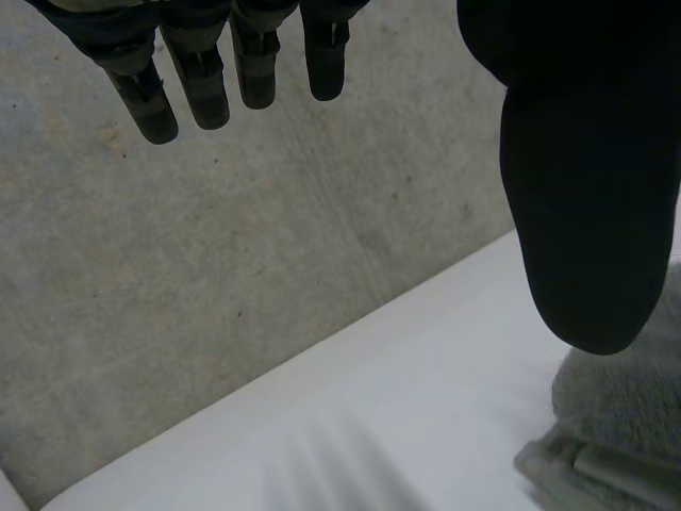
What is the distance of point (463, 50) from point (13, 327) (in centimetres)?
80.8

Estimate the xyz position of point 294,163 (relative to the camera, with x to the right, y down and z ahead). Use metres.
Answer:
(-0.073, -0.148, 0.645)

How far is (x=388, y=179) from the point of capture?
690mm

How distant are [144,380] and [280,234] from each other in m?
0.29

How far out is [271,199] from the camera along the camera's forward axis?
0.64 meters

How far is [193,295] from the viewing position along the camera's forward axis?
2.004 ft

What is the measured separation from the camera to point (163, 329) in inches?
23.65

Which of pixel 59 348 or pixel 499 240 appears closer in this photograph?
pixel 59 348

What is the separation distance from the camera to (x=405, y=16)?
2.257 feet

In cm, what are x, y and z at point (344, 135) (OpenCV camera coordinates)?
(0.4, -19.7, 66.6)

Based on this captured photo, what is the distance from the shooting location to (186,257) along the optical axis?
1.988 feet

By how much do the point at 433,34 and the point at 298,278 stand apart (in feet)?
1.54

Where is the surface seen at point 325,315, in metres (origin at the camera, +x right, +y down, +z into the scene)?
(-0.026, 0.090, 0.667)

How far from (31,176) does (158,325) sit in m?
0.26

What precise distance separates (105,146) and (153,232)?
13.3 cm

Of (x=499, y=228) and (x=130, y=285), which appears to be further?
(x=499, y=228)

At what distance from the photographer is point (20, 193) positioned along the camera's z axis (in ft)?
1.79

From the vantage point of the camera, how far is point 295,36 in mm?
638

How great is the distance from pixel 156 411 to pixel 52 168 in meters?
0.36

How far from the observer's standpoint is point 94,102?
56.5 cm
